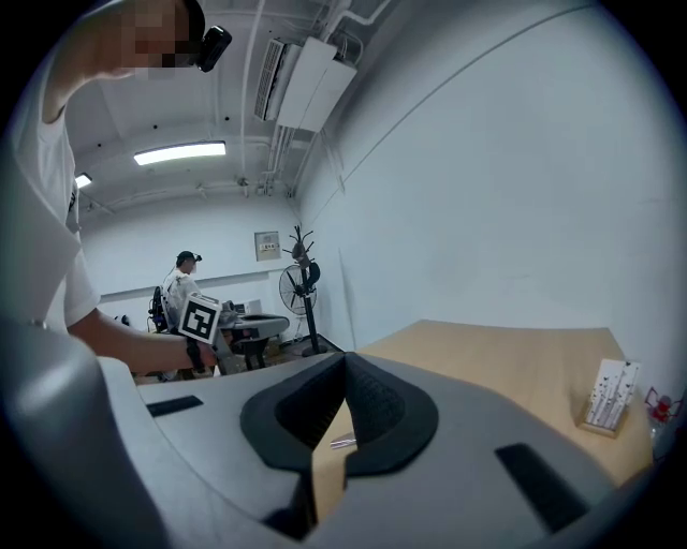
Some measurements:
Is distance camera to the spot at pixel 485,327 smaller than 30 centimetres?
no
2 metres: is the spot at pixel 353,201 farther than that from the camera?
no
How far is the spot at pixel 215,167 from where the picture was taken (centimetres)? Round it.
204 centimetres
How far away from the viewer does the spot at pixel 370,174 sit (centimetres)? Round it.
127 centimetres
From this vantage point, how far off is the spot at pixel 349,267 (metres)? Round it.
1.77 metres
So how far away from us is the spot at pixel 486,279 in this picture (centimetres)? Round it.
64 centimetres
